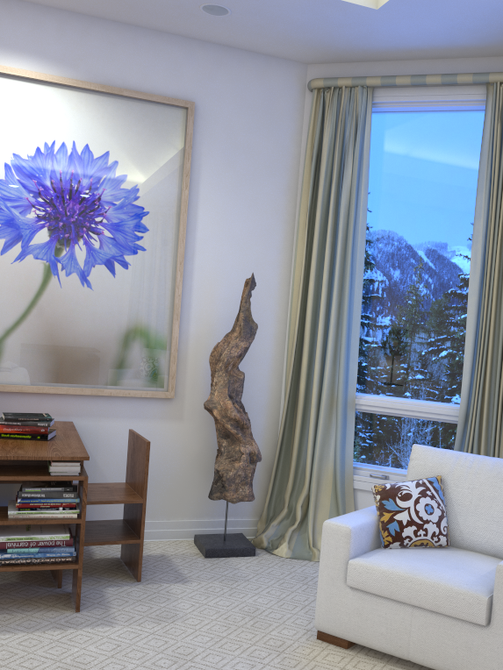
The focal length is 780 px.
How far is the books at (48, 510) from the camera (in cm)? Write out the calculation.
Edges: (8, 509), (80, 509)
Actual span ≈ 27.5 cm
Span in the image = 80 − 8 = 72 px
Depth = focal length × actual span / span in the image = 780 × 27.5 / 72 = 297.9 cm
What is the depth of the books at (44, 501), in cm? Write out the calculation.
Edges: (16, 503), (79, 501)
Actual span ≈ 24.2 cm
Span in the image = √((79 − 16)² + (503 − 501)²) = 63 px
Depth = focal length × actual span / span in the image = 780 × 24.2 / 63 = 299.6 cm
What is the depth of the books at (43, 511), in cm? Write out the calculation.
Edges: (8, 509), (80, 509)
Actual span ≈ 27.5 cm
Span in the image = 80 − 8 = 72 px
Depth = focal length × actual span / span in the image = 780 × 27.5 / 72 = 297.9 cm
